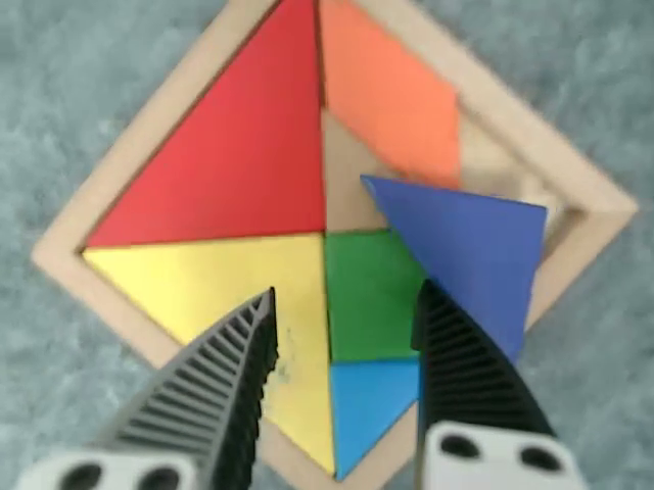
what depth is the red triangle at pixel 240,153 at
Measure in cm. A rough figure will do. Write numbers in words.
Thirteen centimetres
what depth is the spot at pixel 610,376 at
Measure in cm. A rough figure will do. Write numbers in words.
Thirteen centimetres
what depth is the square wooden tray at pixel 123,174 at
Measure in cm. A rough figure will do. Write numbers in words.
Thirteen centimetres
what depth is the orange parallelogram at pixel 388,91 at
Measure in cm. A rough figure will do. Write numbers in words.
Twelve centimetres
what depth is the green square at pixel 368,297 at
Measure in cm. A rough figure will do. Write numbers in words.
Thirteen centimetres
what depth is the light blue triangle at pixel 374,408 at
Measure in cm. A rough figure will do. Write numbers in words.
Thirteen centimetres
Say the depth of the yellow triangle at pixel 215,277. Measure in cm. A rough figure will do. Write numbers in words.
Thirteen centimetres
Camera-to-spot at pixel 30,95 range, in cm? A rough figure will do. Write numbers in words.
Fourteen centimetres
